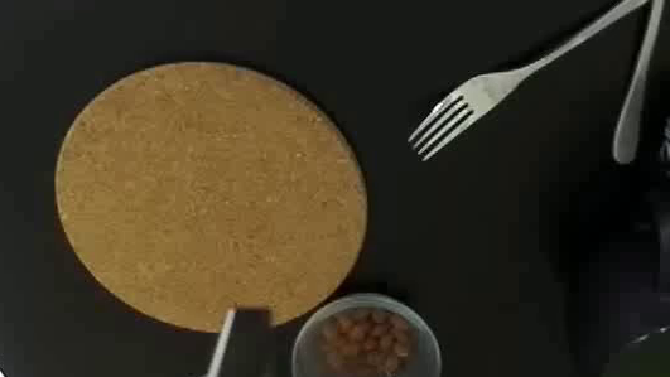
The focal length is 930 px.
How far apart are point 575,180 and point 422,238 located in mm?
98

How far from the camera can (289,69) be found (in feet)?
1.695

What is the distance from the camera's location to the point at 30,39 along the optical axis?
0.517 meters

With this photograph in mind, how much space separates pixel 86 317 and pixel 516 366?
0.287 metres

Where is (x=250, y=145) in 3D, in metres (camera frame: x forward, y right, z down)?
(0.533, -0.048, -0.024)

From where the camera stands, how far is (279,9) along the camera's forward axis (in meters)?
0.500

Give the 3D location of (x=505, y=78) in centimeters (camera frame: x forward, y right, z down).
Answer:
(51.1, 9.3, -6.0)

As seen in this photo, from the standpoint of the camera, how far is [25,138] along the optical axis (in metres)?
0.546

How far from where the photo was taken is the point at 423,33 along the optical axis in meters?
0.501

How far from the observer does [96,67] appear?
523mm

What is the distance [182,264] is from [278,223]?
0.068 meters

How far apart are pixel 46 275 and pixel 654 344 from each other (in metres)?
0.373

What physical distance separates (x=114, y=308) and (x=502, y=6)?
311 mm

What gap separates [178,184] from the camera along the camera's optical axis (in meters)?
0.547

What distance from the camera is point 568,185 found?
54.1cm

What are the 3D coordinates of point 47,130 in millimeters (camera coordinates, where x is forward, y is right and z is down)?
(544, -167, -33)

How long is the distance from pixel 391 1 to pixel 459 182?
0.378 ft

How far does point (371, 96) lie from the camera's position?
521 millimetres
